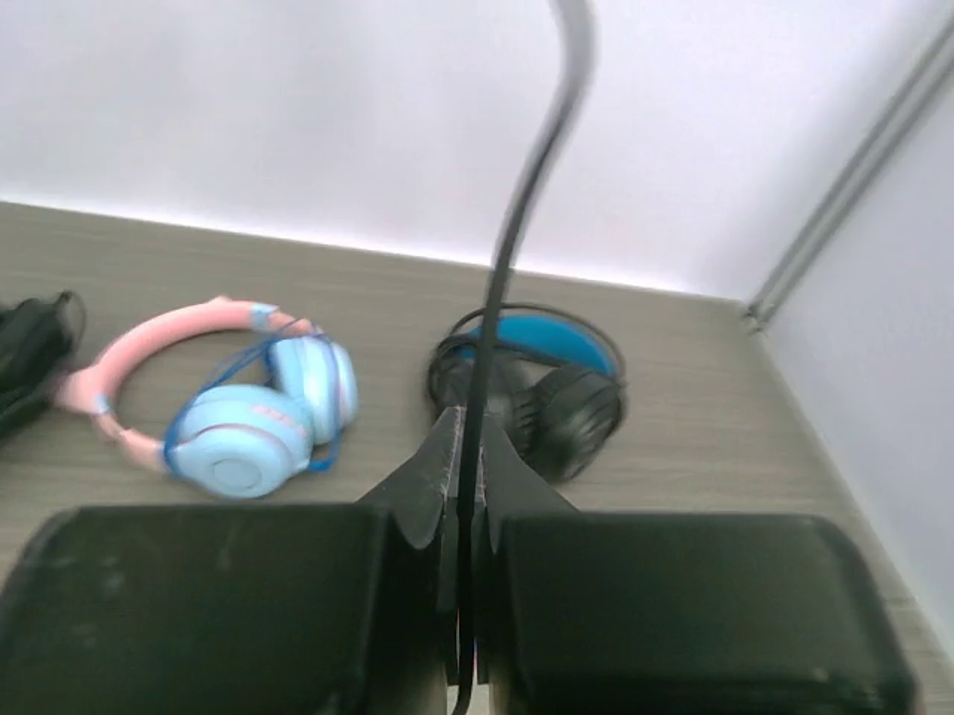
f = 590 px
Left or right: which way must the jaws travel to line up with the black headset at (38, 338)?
The answer is left.
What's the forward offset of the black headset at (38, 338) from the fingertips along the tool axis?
19.8 cm from the fingertips.
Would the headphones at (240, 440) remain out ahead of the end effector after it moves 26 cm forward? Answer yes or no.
no
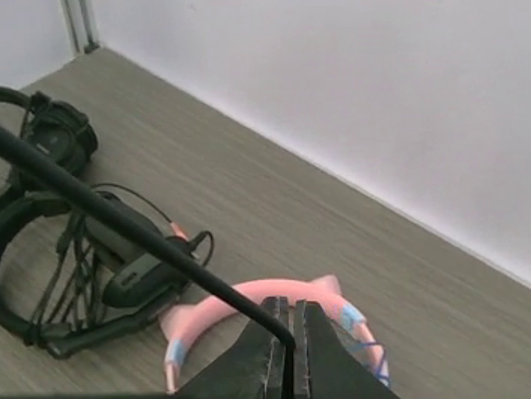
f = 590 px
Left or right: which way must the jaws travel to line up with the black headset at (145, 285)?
The answer is left.
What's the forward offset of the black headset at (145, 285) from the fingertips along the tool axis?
20.7 cm from the fingertips.
